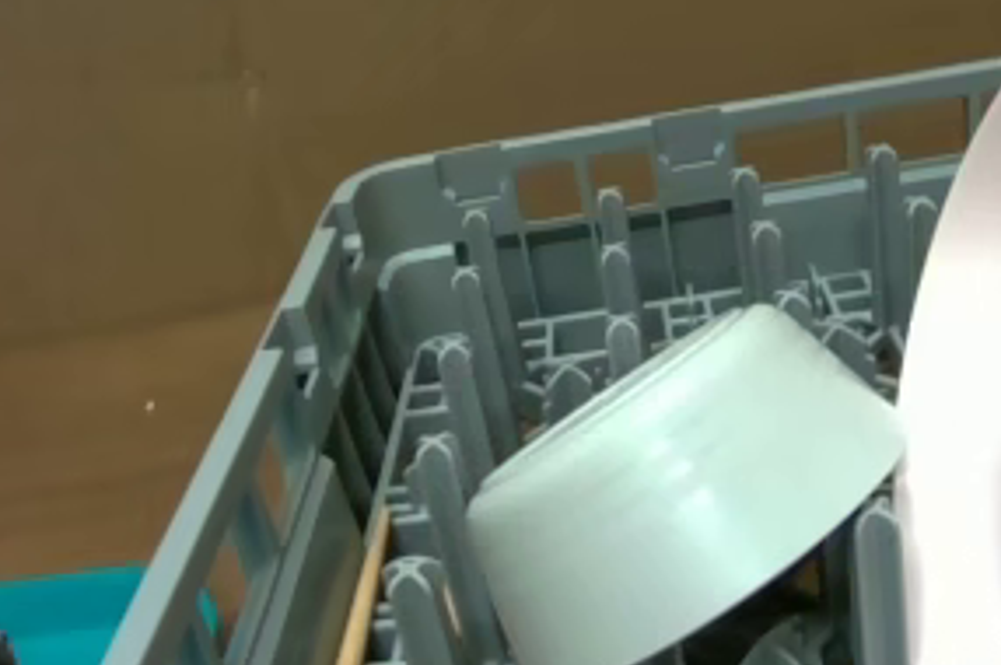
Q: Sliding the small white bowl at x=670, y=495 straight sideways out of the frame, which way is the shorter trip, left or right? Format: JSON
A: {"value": "right"}
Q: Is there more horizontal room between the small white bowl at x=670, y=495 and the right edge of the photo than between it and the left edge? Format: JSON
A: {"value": "no"}
